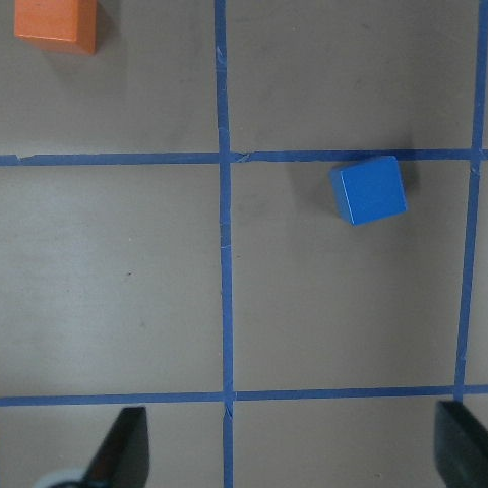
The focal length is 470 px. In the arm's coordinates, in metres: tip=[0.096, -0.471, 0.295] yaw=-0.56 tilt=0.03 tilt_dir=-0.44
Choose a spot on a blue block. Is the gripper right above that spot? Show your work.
Blue block: pixel (369, 193)
Where the gripper would land: (257, 270)
Gap right in the image ~ 0.095 m
Gap up in the image ~ 0.073 m
Image right, in the arm's axes = (cos(yaw), sin(yaw)) = (cos(-0.56), sin(-0.56)) = (0.847, -0.531)
Image up, in the arm's axes = (-sin(yaw), cos(yaw)) = (0.531, 0.847)
Move = gap right * image right + gap up * image up = 0.095 * (0.847, -0.531) + 0.073 * (0.531, 0.847) = (0.119, 0.011) m
New position = tip + move = (0.096, -0.471) + (0.119, 0.011) = (0.215, -0.460) m
Distance to move = sqrt(0.119**2 + 0.011**2) = 0.120 m
Lined up (within 0.02 m)? 0.120 >= 0.02, so no
